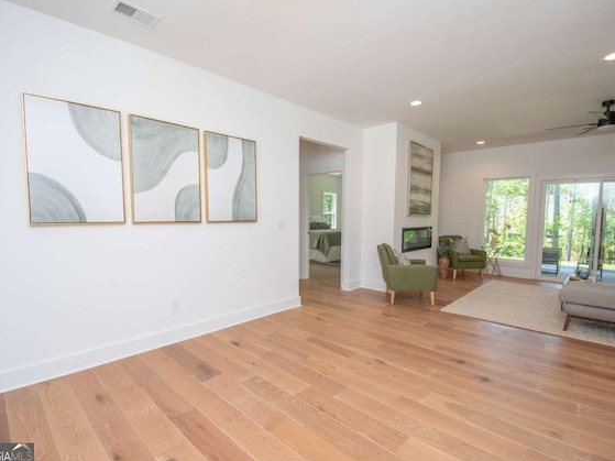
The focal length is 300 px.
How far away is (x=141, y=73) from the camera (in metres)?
2.79

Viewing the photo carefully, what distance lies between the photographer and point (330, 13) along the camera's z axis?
2.24m

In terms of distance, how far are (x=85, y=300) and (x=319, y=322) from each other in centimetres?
232

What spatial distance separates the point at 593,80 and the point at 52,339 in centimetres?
573

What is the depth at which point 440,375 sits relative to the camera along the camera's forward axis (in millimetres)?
2427

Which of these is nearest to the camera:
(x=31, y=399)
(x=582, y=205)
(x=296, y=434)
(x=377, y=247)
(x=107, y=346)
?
(x=296, y=434)

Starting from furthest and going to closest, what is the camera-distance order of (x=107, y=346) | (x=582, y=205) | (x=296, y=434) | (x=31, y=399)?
(x=582, y=205)
(x=107, y=346)
(x=31, y=399)
(x=296, y=434)

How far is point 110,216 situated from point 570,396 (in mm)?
3852

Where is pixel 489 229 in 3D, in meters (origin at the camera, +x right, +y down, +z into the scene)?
(4.15, -0.02, 6.81)

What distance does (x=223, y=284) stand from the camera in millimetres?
3444

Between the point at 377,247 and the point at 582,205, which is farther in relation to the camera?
the point at 582,205

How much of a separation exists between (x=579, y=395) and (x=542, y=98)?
341 cm

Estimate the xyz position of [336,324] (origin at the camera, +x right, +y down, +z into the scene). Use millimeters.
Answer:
(347, 1119, 3608)

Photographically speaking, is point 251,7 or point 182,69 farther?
point 182,69

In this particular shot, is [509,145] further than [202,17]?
Yes

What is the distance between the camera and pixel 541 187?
612 centimetres

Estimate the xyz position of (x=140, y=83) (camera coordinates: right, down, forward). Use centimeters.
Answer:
(-150, -133, 279)

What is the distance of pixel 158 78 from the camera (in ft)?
9.51

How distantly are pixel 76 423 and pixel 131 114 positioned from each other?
236 centimetres

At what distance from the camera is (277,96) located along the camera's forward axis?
383 centimetres

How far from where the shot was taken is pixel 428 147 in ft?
18.9

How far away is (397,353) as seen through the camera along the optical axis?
2.82 metres

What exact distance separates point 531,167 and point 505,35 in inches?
191
